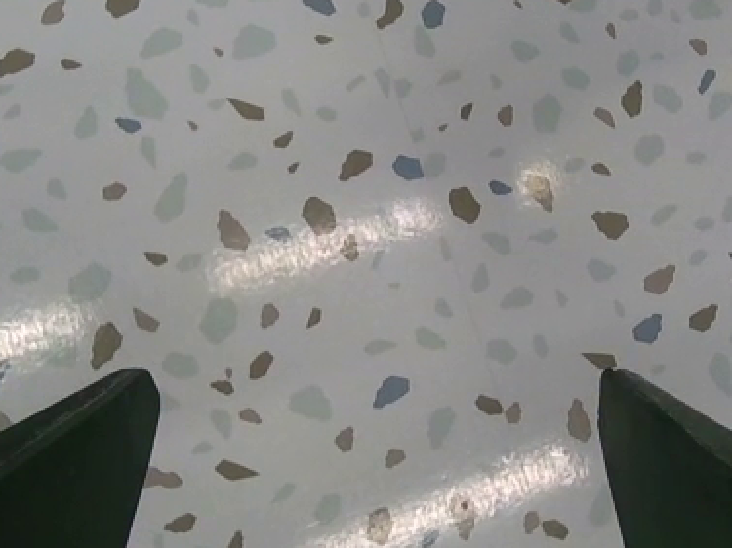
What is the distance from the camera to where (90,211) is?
1.134 feet

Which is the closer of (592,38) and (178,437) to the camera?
(178,437)

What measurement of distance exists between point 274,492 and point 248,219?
123 mm

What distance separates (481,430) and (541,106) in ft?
0.541

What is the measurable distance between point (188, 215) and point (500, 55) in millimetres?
174

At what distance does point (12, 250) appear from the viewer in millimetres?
339

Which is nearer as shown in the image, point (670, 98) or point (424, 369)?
point (424, 369)

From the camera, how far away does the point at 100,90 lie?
352mm

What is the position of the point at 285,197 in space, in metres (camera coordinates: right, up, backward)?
(-0.037, 0.036, -0.358)

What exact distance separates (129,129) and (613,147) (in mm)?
238

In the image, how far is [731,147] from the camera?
1.295 ft

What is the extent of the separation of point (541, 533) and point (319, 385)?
5.00 inches

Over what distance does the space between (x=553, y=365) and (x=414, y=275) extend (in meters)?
0.081

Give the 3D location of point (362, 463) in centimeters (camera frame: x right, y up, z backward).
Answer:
(-0.1, -8.6, -34.9)

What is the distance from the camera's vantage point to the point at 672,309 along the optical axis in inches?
14.93

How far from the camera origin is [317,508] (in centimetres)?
34.4

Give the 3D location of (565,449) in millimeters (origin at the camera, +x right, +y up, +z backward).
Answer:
(96, -85, -363)

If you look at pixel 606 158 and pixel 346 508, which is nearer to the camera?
pixel 346 508

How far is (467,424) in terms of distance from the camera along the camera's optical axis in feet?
1.175

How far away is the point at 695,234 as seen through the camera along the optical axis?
386 millimetres

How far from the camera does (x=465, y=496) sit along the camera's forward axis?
0.354m
